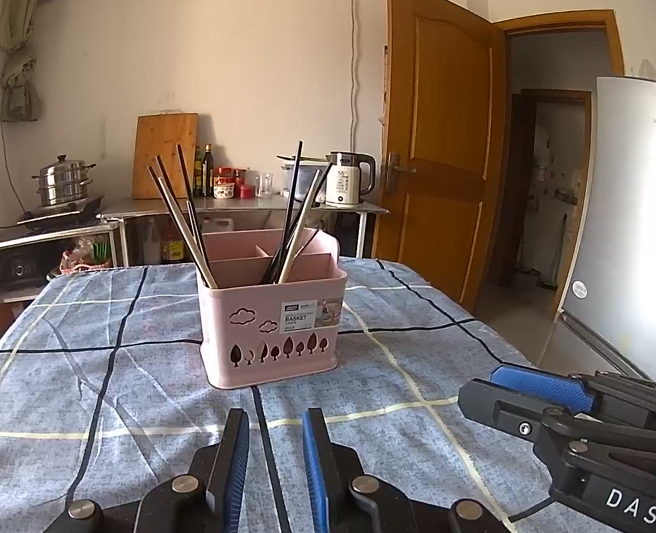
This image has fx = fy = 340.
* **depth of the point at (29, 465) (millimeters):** 167
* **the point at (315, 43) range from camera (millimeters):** 1586
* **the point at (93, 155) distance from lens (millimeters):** 1384
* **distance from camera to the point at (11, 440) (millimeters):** 183
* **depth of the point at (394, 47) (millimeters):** 1368
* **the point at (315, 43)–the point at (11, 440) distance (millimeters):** 1989
